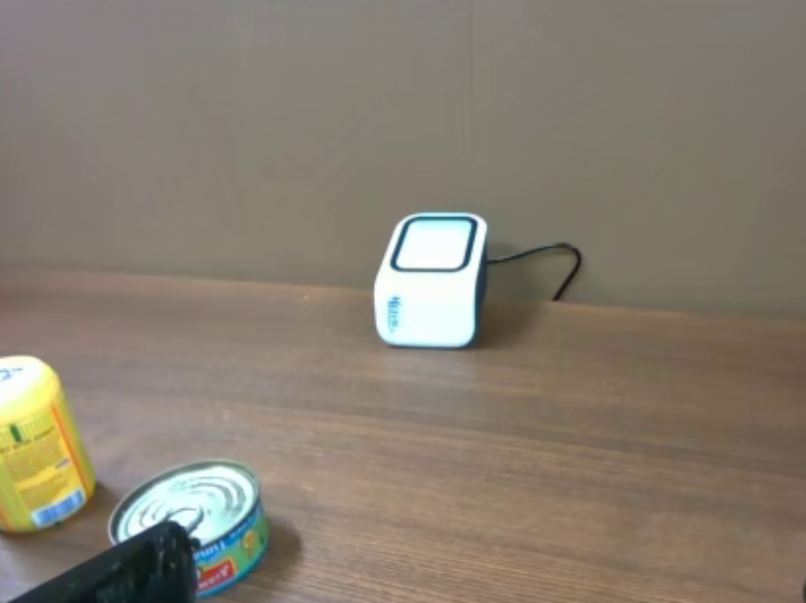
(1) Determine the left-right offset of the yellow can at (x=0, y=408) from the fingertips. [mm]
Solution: That's 267 millimeters to the left.
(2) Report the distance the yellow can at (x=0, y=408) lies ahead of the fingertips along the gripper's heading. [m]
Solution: About 0.212 meters along the axis.
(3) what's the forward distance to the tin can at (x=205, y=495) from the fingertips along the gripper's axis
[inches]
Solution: Roughly 7.8 inches.
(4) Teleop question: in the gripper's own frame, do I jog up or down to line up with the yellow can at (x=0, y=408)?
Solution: Move down.
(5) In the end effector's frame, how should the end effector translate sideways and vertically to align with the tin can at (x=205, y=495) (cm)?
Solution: Shift 16.0 centimeters to the left and 15.7 centimeters down.
